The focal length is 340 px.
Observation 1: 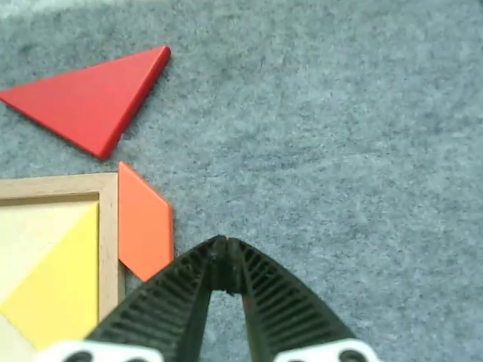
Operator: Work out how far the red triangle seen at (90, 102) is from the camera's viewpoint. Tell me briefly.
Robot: Close to 18.0 centimetres.
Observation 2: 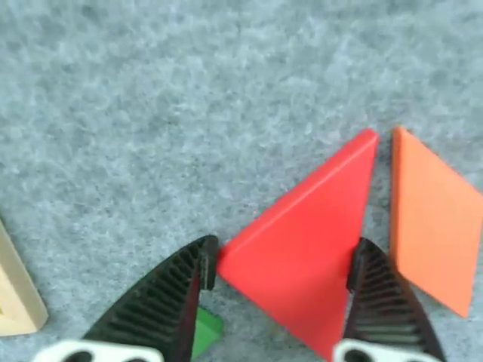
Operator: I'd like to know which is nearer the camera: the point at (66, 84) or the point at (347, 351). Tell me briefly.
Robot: Looks like the point at (347, 351).
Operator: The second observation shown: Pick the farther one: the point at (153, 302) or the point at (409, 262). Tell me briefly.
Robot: The point at (409, 262), by depth.
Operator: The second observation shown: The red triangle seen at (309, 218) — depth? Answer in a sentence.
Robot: I'd estimate 10.4 centimetres.
